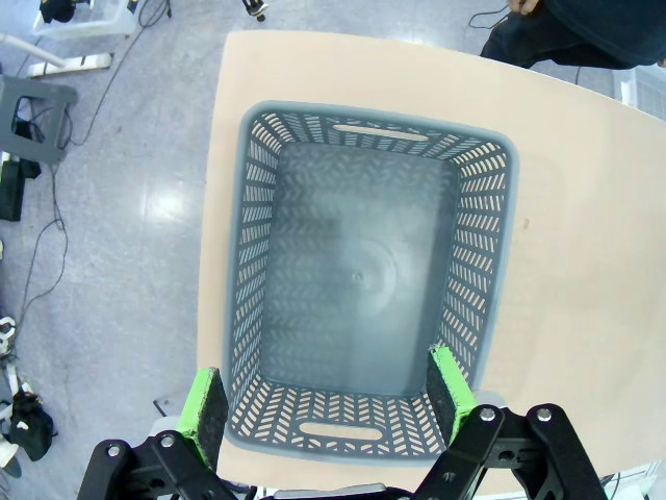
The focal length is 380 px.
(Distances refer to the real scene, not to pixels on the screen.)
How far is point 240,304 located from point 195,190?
1.068 meters

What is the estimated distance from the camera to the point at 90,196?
4.229 ft

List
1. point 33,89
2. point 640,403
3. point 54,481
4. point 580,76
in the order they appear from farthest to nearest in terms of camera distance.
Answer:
point 54,481
point 580,76
point 33,89
point 640,403

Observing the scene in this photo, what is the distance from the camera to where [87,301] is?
1.349 m

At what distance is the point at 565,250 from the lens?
1.328 feet

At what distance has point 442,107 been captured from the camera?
38.7 cm

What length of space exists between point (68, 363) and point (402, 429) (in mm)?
1697

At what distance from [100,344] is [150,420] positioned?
39.9 centimetres

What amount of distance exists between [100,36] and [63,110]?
1.167 ft

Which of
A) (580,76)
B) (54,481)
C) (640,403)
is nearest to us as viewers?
(640,403)

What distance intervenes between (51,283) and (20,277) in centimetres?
23.8

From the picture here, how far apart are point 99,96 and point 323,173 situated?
54.10 inches

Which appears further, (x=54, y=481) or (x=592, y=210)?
(x=54, y=481)

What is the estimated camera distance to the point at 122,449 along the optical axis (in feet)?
0.265

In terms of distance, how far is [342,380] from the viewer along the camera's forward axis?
43.1 cm

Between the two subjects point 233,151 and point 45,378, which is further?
point 45,378

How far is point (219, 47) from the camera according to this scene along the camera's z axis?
1.197m

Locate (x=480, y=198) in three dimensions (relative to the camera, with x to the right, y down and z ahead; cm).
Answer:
(14.0, -5.2, 33.5)

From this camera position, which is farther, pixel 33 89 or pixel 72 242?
pixel 72 242

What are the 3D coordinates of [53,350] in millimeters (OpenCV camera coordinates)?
(-1319, 458, 1393)

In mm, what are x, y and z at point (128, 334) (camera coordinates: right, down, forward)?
(-833, 331, 1361)

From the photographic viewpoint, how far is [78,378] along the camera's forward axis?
1.406m

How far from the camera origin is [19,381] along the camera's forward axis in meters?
1.402
